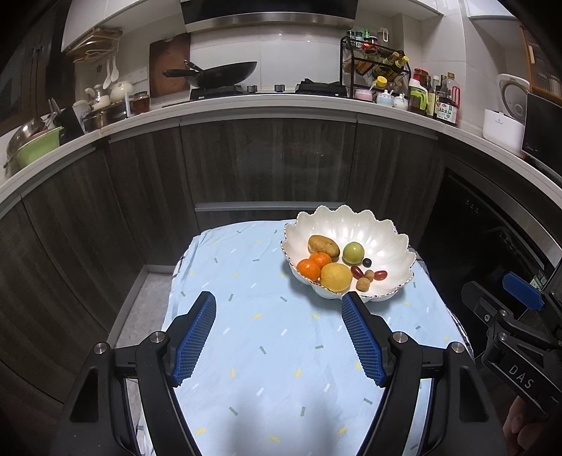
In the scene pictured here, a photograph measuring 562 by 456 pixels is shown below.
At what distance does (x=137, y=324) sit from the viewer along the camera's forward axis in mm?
802

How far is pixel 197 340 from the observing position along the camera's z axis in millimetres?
84

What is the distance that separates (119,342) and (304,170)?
3.539ft

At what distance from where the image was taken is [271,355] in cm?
29.7

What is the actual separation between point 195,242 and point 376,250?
0.44 m

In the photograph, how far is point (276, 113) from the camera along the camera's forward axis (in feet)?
1.92

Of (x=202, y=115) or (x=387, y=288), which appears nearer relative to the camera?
(x=387, y=288)

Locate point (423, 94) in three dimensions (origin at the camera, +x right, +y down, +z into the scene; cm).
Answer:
(65.3, -64.9, 64.4)

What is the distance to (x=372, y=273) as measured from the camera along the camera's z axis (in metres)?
0.40

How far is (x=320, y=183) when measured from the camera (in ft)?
2.42

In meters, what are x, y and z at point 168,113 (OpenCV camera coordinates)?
(-0.354, -0.405, 0.544)

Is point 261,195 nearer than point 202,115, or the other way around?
point 202,115

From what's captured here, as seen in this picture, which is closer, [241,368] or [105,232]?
[241,368]

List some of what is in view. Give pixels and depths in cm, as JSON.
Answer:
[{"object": "white scalloped bowl", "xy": [372, 228], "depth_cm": 49.3}, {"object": "light blue cloth", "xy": [267, 344], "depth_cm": 31.3}, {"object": "green fruit", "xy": [353, 253], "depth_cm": 43.0}, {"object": "yellow lemon", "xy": [336, 277], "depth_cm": 36.3}, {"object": "wok", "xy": [218, 74], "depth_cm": 64.2}, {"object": "curved white counter", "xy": [267, 105], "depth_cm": 55.3}]

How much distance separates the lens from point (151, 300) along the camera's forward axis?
923 mm

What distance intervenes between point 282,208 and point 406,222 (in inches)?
21.79

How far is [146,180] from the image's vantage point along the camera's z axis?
27.77 inches

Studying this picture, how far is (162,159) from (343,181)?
65.6 centimetres
